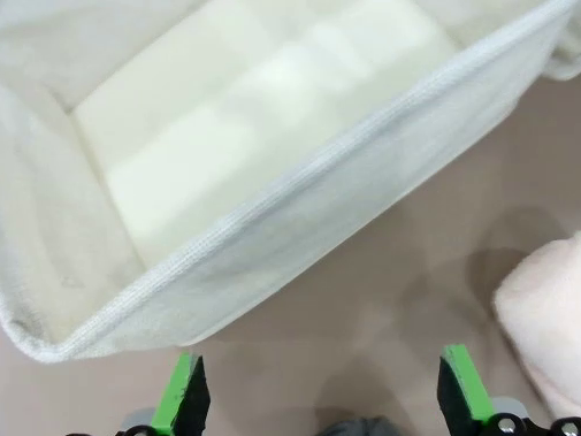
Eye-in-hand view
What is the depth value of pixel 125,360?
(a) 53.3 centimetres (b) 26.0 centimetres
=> (b)
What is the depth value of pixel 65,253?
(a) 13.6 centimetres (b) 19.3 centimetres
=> (b)
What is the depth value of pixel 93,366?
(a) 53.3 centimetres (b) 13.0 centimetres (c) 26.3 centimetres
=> (c)
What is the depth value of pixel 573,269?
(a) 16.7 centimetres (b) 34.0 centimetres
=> (a)
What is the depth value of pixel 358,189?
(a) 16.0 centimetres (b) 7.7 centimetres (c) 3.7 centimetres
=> (a)
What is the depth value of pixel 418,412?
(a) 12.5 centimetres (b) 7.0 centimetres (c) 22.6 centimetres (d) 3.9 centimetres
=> (c)
